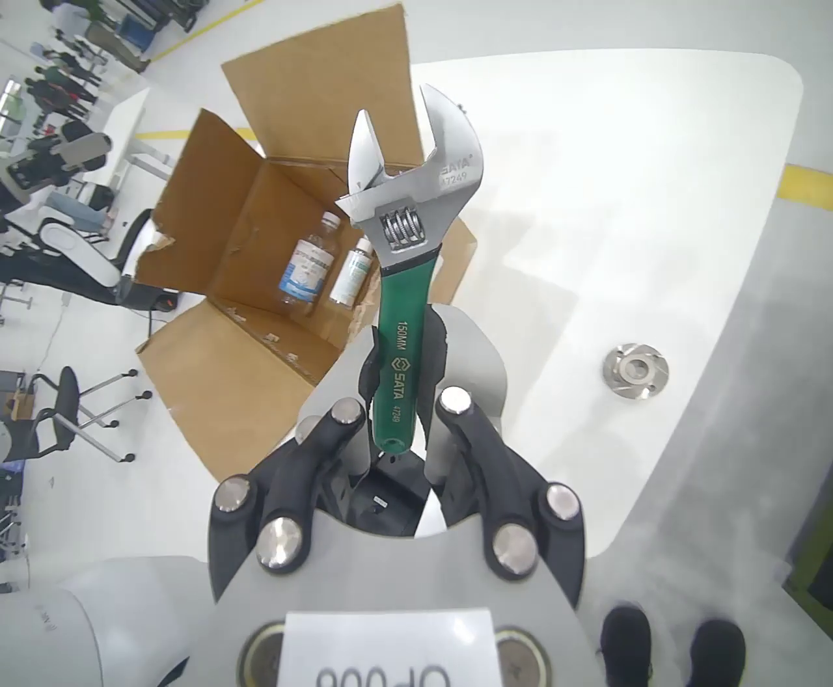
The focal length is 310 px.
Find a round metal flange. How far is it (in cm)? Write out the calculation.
Position in the image: (634, 369)
Endpoints: (635, 343), (635, 399)
Size in pixels = 399 − 343 = 56 px
Actual size ≈ 5.5 cm
Distance = focal length × actual size / size in pixels = 310 × 5.5 / 56 = 30.4 cm
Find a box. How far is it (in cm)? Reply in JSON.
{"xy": [215, 363], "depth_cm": 36.2}
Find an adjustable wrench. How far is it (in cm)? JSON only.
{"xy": [403, 261], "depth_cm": 10.5}
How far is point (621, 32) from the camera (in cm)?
98.1
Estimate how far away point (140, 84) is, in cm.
383.1
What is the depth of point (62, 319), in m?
3.256
